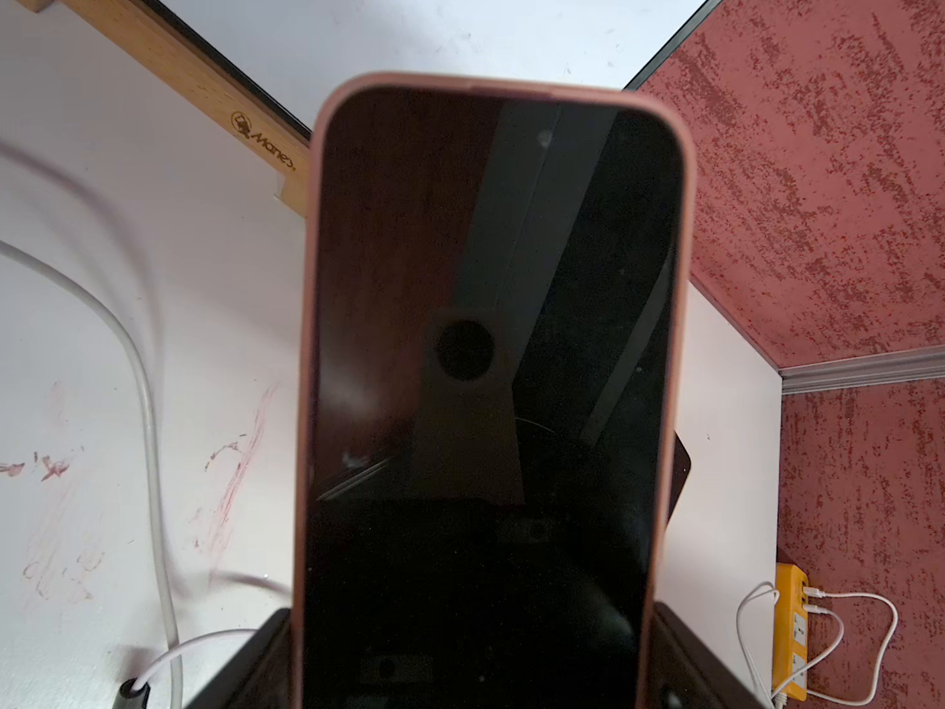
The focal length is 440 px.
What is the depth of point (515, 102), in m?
0.078
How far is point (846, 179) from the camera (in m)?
0.448
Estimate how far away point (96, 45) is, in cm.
24.2
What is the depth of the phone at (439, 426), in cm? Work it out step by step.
True span ≈ 7.2 cm
Edges: (299, 419), (674, 438)
Span in pixels = sqrt((674 - 299)^2 + (438 - 419)^2) = 375 px
Distance from the camera = focal length * true span / span in pixels = 440 * 7.2 / 375 = 8.4 cm
